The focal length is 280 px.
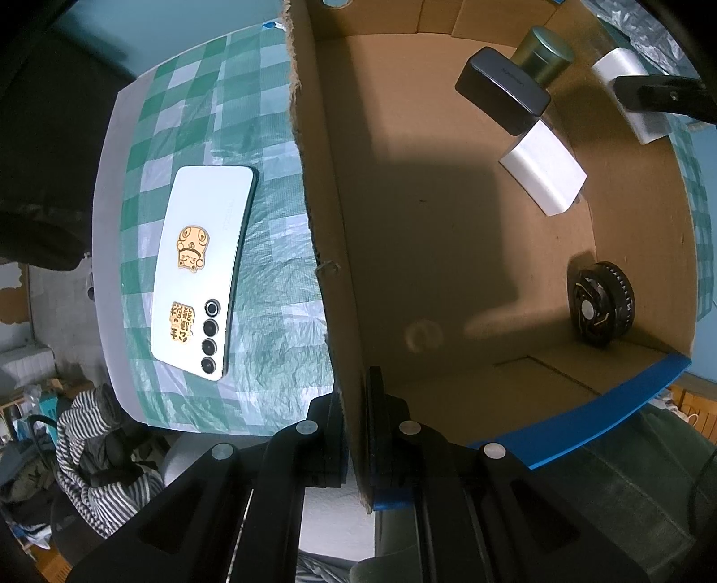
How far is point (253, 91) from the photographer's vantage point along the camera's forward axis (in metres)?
0.168

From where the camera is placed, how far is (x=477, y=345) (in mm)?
184

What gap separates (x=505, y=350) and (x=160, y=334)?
27.4 cm

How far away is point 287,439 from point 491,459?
0.194 ft

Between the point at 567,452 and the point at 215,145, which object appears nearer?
the point at 567,452

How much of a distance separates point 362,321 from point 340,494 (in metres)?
0.516

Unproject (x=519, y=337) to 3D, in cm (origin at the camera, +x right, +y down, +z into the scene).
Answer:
(12.4, 2.8, 18.3)

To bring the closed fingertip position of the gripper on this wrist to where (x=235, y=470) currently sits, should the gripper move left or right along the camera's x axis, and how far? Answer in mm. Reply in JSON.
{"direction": "left", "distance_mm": 33}

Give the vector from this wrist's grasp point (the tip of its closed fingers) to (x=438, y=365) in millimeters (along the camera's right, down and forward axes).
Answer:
(59, 11, 55)

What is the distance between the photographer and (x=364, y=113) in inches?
6.63

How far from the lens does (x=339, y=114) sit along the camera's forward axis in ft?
0.553

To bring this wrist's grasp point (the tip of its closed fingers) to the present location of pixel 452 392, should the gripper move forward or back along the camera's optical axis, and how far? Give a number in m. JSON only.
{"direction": "forward", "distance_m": 0.026}

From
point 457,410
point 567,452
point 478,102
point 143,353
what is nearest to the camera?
point 567,452

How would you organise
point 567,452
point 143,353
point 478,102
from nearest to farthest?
point 567,452, point 478,102, point 143,353

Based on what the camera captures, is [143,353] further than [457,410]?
Yes

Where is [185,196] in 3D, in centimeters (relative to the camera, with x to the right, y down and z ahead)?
(-13.4, -8.3, 17.3)

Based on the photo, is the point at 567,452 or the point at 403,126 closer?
the point at 567,452

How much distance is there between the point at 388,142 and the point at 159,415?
1.007ft

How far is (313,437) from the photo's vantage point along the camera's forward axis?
7.4cm

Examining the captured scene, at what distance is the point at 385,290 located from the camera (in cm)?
18.1

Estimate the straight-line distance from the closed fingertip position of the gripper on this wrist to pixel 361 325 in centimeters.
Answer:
5.6

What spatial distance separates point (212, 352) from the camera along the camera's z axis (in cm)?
18.4

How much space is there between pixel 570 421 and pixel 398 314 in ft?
0.413

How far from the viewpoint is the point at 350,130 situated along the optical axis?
6.69 inches

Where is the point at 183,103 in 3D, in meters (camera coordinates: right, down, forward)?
(-0.162, -0.186, 0.168)

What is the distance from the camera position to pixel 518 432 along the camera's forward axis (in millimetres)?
94

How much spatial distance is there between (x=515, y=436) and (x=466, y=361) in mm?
95
